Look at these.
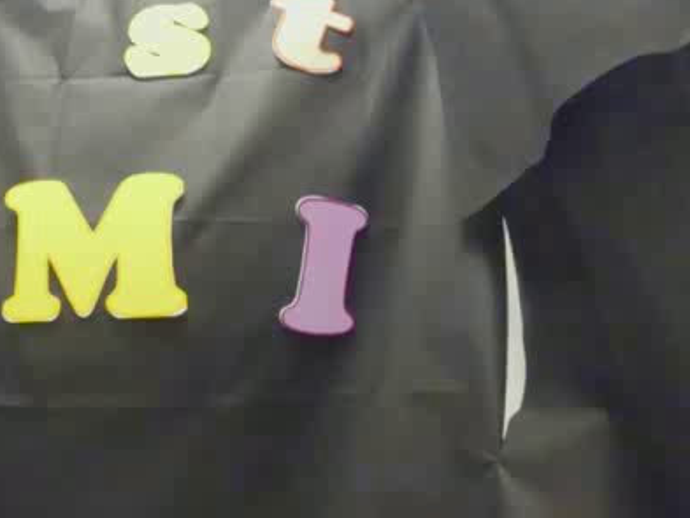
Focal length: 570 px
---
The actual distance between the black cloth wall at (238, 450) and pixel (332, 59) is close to 1064 mm.
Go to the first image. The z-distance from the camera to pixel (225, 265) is 1135 mm.
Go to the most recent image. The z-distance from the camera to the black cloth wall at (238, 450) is 1081 mm.
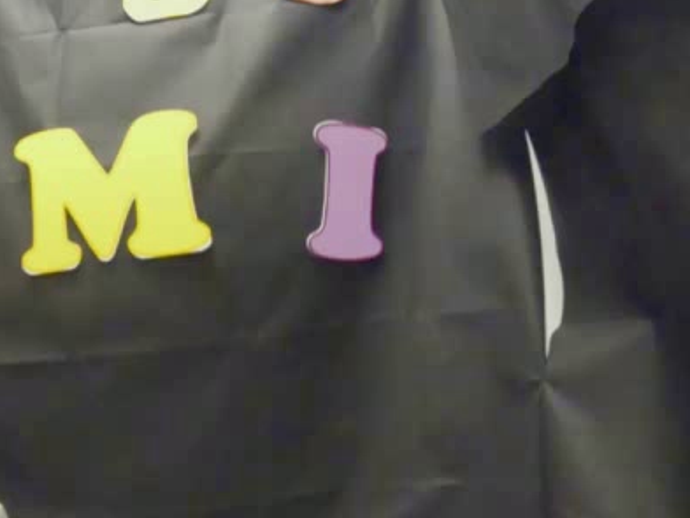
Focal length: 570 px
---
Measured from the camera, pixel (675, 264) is 633 mm away.
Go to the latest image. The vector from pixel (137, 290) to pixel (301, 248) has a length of 339 mm.
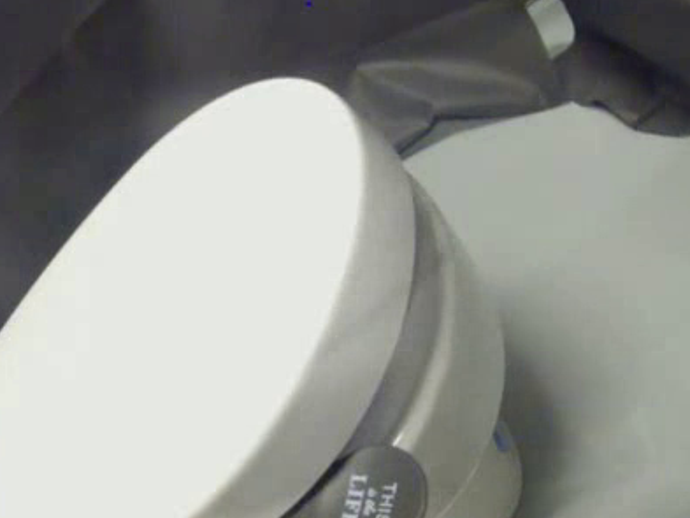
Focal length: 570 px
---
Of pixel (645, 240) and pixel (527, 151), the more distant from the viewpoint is pixel (527, 151).
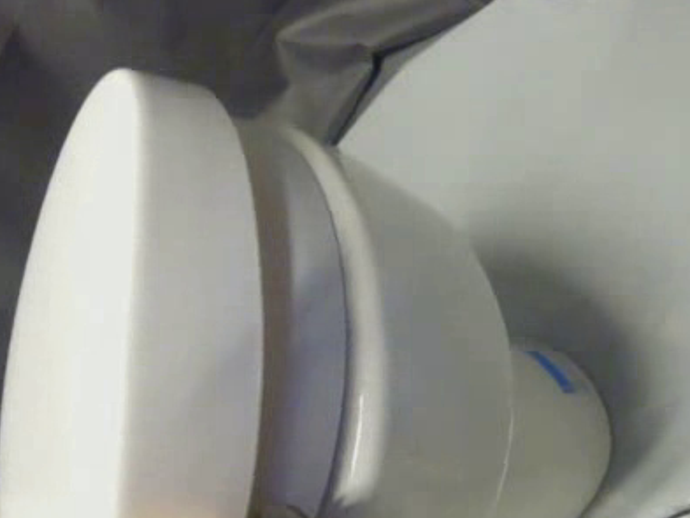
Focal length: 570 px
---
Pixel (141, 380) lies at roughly 121 mm from the camera.
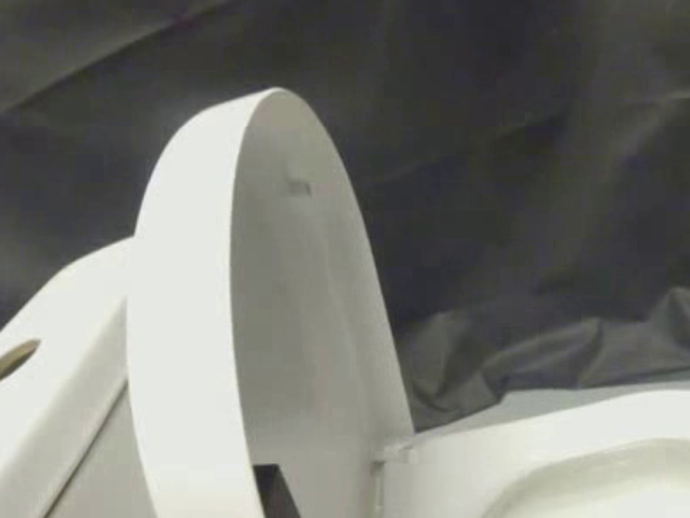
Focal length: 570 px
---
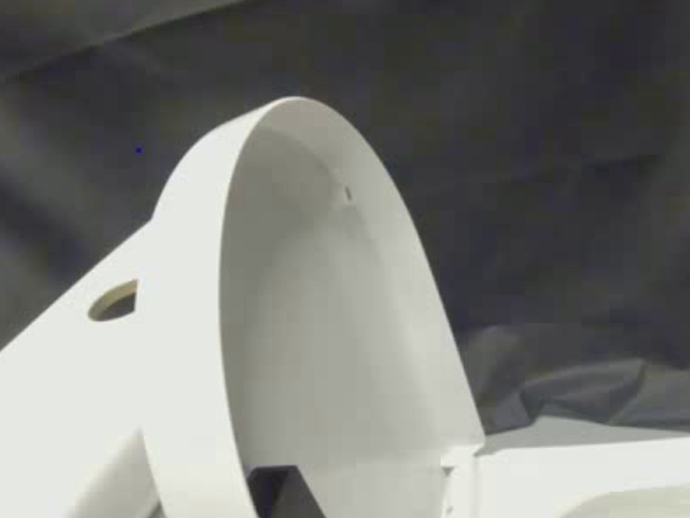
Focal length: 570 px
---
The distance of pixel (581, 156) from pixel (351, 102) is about 392 mm.
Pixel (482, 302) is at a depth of 1051 mm.
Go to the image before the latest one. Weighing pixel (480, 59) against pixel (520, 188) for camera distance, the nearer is pixel (480, 59).
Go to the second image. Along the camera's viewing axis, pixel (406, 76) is 1210 mm out.
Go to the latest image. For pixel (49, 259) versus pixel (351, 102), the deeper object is pixel (49, 259).
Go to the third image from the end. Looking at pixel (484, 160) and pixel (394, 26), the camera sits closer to pixel (484, 160).
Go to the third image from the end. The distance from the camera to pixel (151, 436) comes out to 118 mm.
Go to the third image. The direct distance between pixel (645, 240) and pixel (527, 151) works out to 250 mm.
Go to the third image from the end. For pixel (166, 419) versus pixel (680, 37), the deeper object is pixel (680, 37).
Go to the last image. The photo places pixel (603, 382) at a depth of 1066 mm.
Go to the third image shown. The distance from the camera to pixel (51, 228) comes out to 947 mm.
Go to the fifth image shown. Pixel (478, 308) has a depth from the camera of 1097 mm.
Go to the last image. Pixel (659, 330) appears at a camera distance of 1014 mm.
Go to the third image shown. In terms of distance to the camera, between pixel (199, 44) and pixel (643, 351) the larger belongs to pixel (199, 44).
